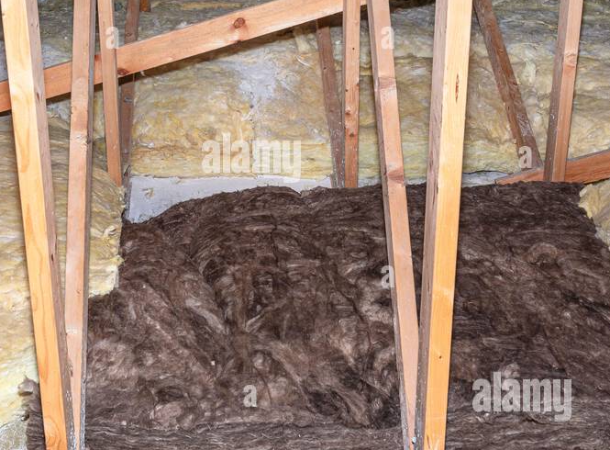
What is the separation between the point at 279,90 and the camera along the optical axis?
19.3 ft

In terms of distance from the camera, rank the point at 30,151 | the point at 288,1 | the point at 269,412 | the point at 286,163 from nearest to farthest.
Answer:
1. the point at 30,151
2. the point at 269,412
3. the point at 288,1
4. the point at 286,163

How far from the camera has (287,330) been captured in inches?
155

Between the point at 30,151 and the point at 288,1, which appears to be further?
the point at 288,1

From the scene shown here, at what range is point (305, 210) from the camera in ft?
15.4

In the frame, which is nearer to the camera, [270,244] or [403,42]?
[270,244]

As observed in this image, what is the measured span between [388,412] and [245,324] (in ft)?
2.35

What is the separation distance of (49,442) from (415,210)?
2.35m

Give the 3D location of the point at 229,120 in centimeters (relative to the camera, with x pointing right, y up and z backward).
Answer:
(-44, 61, -572)

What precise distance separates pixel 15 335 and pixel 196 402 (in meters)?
0.81

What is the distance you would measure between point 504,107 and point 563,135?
984mm

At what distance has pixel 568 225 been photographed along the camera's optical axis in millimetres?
4562

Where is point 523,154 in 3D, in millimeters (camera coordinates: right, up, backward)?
(1204, 389, -5504)

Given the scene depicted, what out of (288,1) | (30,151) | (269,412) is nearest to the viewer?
(30,151)

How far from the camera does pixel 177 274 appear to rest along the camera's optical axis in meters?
4.21

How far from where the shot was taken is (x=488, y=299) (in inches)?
163

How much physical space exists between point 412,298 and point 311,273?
1099 mm

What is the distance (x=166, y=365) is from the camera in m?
3.73

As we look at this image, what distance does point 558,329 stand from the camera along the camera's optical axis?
398cm

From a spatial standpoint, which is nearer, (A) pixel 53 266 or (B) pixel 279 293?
(A) pixel 53 266

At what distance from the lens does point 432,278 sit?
271 centimetres

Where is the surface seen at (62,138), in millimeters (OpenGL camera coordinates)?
(-1293, 463, -5181)

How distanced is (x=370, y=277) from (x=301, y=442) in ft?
2.80
